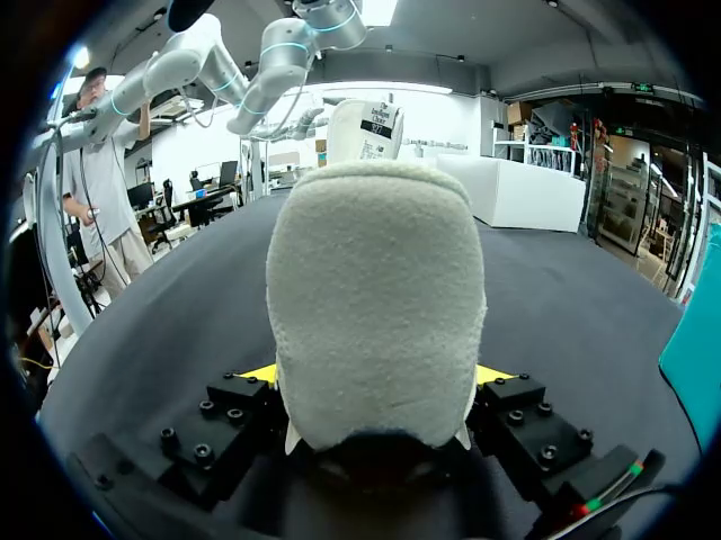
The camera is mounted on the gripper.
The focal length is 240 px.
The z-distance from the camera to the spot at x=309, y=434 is 5.8 cm.
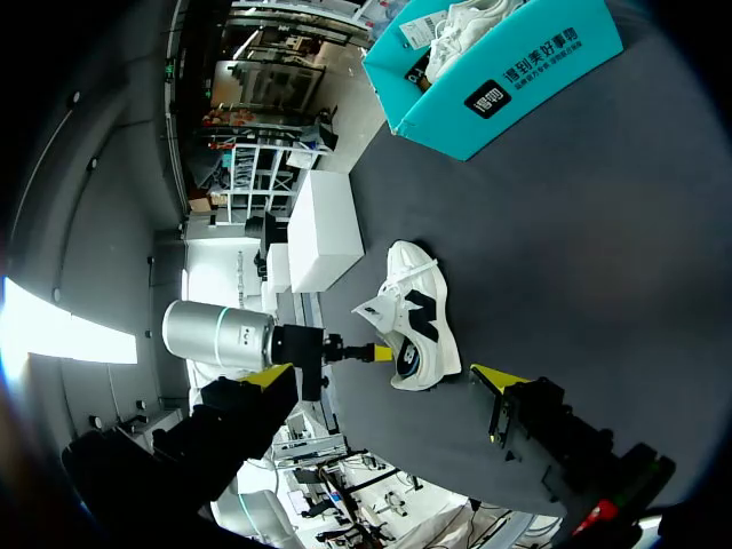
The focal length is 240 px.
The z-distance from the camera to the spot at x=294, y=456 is 170.2 cm.
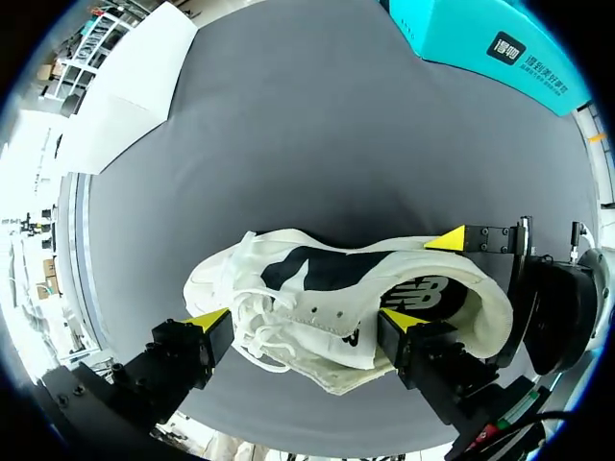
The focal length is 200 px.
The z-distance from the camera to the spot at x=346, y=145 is 18.8 cm.
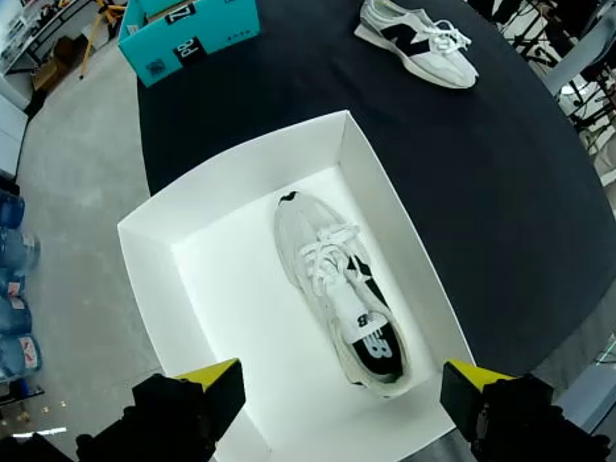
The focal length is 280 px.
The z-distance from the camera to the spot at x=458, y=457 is 31.6 cm.
